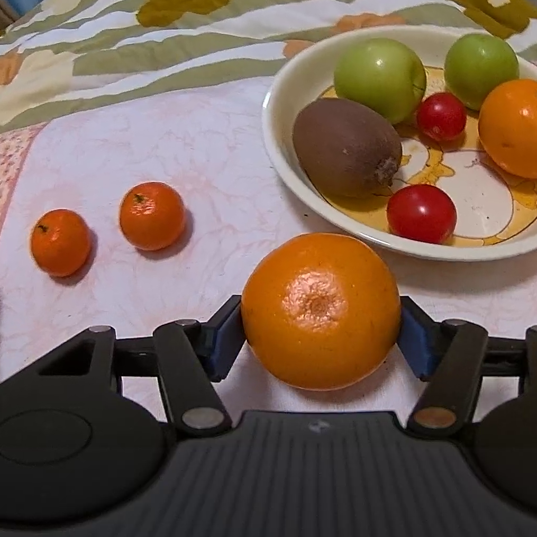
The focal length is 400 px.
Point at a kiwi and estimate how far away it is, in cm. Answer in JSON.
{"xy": [348, 151], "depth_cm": 18.5}
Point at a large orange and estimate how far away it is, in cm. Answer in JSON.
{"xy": [321, 301], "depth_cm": 11.1}
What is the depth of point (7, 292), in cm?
18.5
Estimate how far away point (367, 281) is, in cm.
11.6
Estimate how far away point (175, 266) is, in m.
0.195
